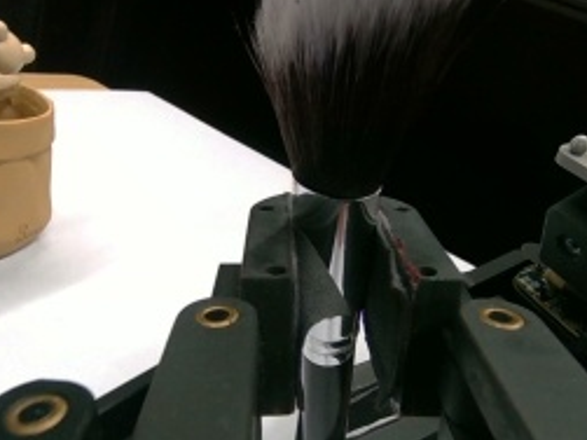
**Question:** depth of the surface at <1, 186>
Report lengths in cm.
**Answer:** About 22.8 cm.

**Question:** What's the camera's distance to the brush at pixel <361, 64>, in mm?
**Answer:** About 75 mm.

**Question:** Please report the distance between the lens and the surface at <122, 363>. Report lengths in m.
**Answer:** About 0.226 m.

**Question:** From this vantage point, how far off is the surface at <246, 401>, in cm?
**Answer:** About 5.6 cm.

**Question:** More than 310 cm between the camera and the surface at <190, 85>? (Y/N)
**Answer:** N.

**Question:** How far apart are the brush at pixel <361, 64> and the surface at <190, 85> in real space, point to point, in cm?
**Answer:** About 146.1 cm.

